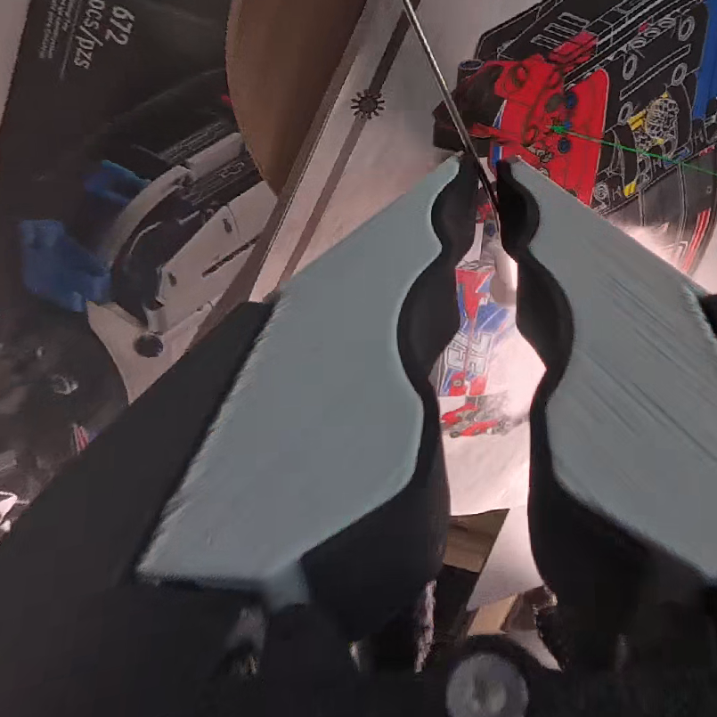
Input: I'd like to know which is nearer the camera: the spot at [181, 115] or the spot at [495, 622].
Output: Pretty sure it's the spot at [181, 115].
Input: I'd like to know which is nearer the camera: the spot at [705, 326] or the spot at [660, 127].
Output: Pretty sure it's the spot at [705, 326].
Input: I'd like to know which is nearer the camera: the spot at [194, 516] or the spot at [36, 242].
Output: Pretty sure it's the spot at [194, 516].
